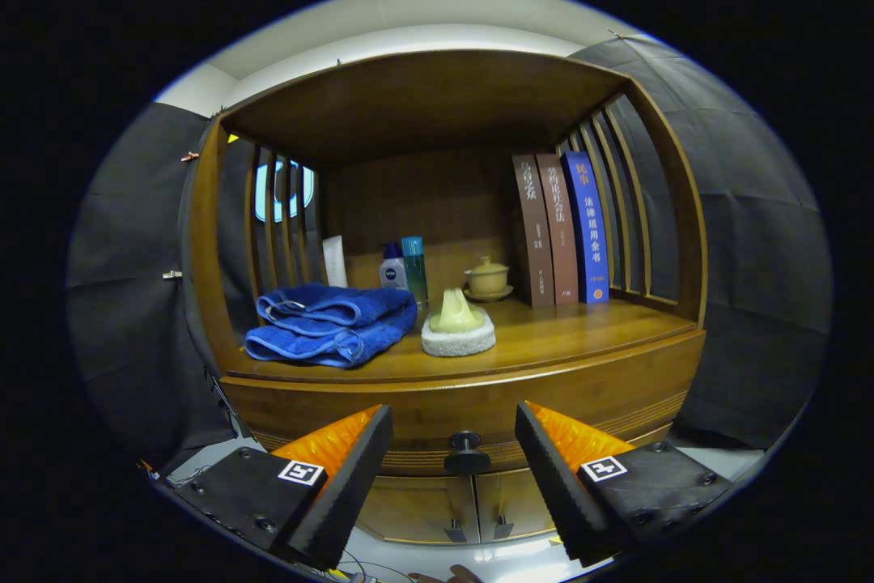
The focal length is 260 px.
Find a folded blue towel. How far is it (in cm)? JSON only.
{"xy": [331, 324], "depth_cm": 25.1}
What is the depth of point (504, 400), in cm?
19.3
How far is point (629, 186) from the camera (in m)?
0.28
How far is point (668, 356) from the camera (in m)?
0.19
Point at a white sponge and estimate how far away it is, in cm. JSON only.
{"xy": [459, 340], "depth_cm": 23.8}
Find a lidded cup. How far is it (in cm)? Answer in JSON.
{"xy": [487, 278], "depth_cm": 43.7}
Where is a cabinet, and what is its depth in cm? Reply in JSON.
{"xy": [455, 405], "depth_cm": 19.4}
